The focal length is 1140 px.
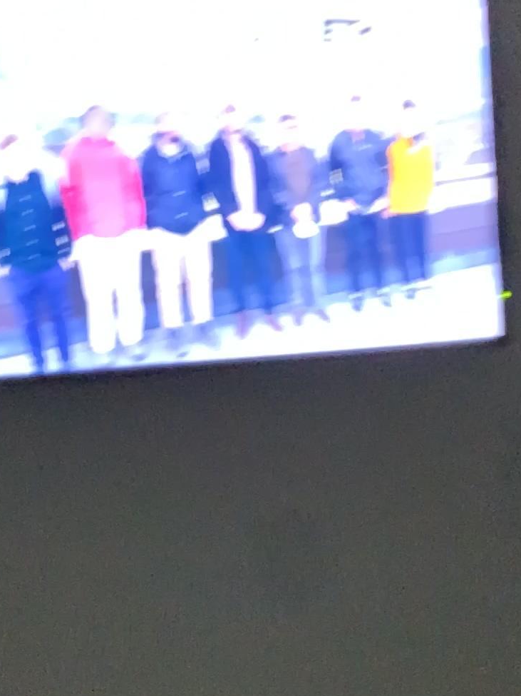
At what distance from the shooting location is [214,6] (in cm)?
219

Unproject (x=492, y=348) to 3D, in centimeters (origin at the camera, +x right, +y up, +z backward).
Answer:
(48, 0, -238)

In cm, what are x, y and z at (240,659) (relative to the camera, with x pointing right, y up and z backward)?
(-4, -62, -225)

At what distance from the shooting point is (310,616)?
7.50 feet

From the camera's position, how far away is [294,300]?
2.25 m

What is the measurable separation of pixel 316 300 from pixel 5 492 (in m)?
0.70

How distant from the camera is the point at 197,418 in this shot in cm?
224

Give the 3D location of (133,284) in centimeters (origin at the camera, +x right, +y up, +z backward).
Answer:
(-23, 12, -214)

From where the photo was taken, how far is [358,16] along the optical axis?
2.27 meters

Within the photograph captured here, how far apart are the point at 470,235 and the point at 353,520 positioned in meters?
0.62

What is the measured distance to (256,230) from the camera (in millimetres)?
2211

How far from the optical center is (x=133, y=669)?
2.20m

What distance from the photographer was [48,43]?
2.12 metres

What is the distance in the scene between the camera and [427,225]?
7.50ft
